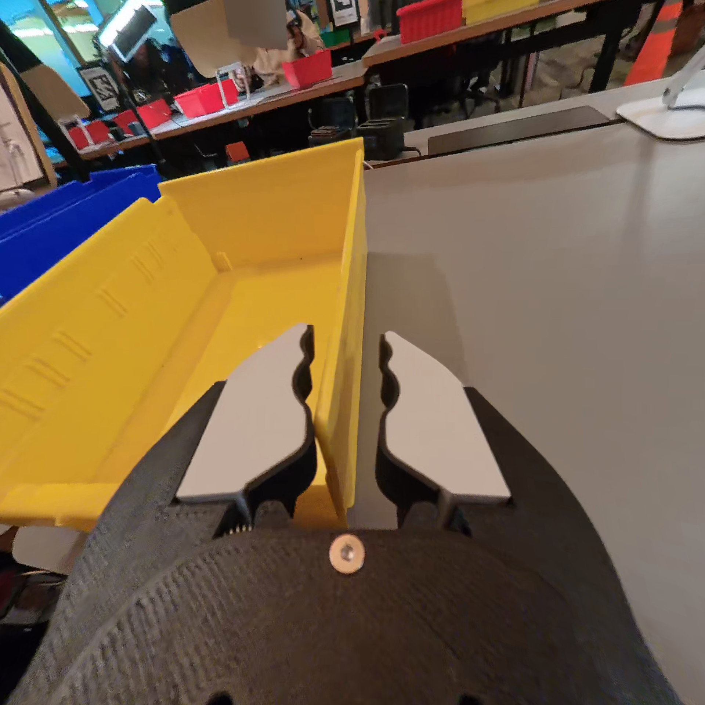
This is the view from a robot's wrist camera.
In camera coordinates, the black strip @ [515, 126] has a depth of 49.6 centimeters.
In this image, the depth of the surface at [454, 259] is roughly 29.1 centimeters.
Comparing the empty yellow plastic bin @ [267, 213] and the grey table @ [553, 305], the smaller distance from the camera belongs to the grey table.
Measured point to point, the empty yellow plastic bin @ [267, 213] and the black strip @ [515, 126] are 47.1 centimeters apart.
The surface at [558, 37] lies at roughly 129.2 centimeters from the camera.
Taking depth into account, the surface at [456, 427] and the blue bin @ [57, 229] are 54.3 centimeters apart.
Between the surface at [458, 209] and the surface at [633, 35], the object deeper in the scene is the surface at [633, 35].
